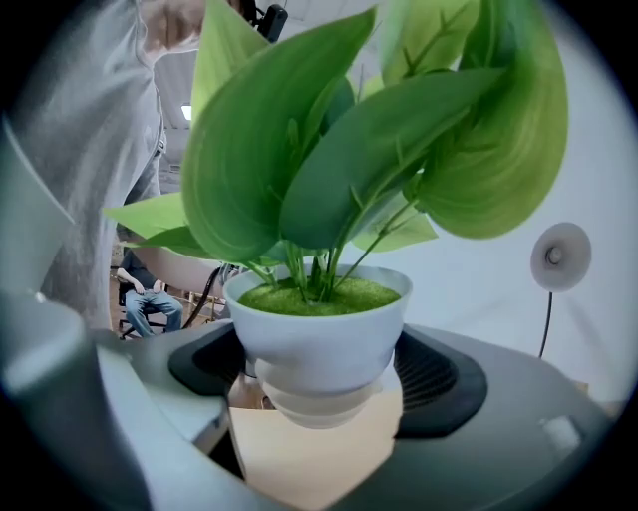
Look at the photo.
Q1. How far back from the lens is pixel (x=422, y=311) in inches? Reply in plain English.
A1. The scene depth at pixel (x=422, y=311) is 27.9 inches.

Q2. Tell me the distance from the camera to pixel (x=415, y=291). Report lengths in inches. Reply in plain English.
A2. The distance between the lens and pixel (x=415, y=291) is 30.7 inches.

Q3. Is the gap between the camera and pixel (x=428, y=275) smaller than 20 inches?
A3. nope

